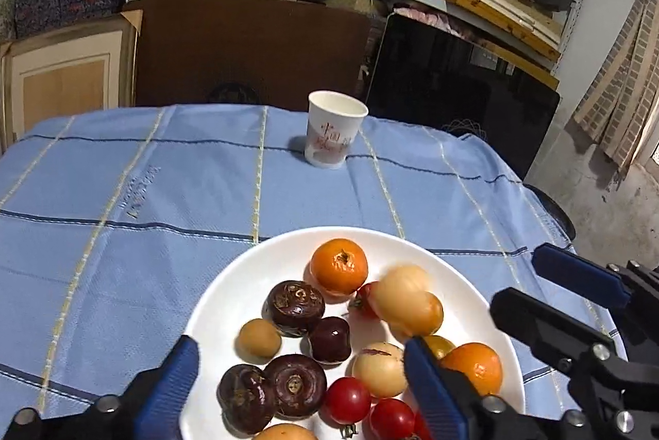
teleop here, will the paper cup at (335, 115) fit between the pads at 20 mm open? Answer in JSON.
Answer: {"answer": false}
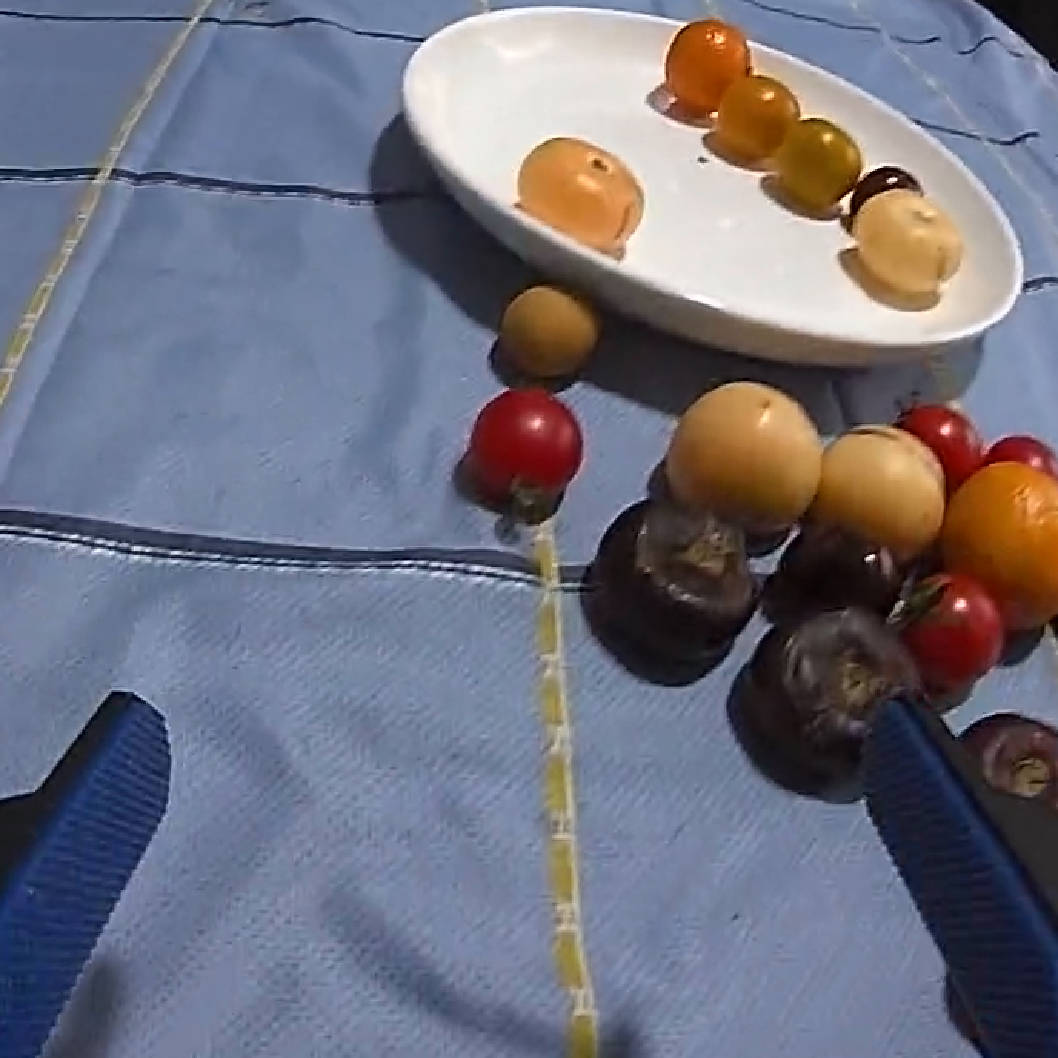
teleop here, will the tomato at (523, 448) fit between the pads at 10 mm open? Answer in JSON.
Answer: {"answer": false}
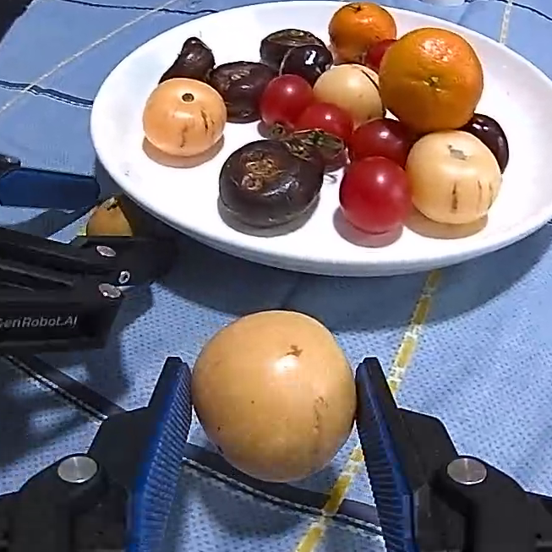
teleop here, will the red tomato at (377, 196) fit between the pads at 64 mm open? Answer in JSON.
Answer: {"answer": true}
